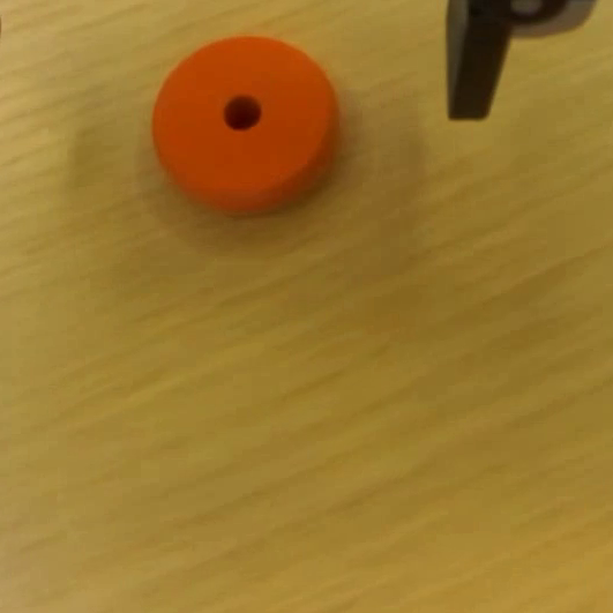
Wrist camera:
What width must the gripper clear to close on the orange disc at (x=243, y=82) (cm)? 3.6cm
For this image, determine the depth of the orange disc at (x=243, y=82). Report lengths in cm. 16.8cm
